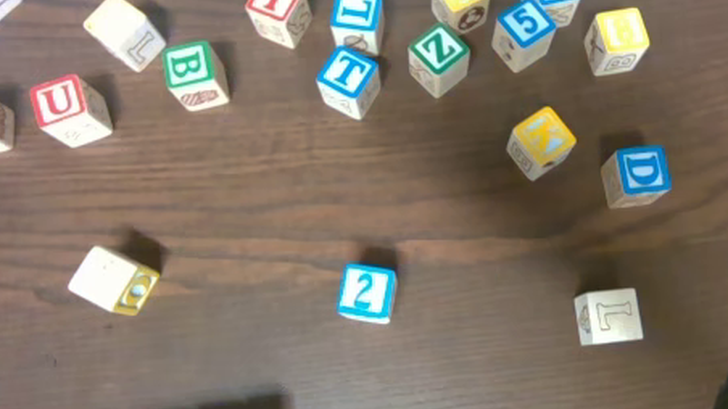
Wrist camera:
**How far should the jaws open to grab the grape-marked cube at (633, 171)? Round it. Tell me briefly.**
roughly 4 cm

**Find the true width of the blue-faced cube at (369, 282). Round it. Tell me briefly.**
Close to 3 cm.

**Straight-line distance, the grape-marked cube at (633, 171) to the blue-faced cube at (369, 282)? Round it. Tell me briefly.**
That's roughly 17 cm.

